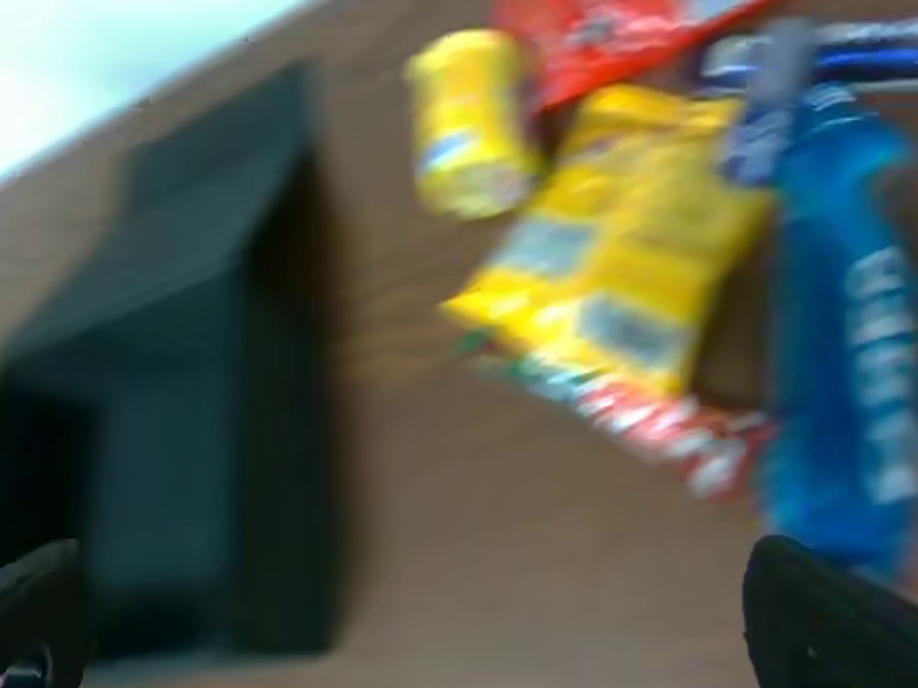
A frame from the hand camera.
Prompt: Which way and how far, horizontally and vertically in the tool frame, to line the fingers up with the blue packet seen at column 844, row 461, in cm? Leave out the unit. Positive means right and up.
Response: (+13.9, -5.2)

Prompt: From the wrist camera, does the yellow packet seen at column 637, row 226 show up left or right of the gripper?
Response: right

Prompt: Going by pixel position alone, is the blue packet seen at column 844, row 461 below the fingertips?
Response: no

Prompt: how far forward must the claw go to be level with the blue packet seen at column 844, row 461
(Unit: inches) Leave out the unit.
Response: 4.3

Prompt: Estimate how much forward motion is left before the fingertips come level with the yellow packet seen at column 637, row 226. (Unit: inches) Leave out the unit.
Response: 7.9

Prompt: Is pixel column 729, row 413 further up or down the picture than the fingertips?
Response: up

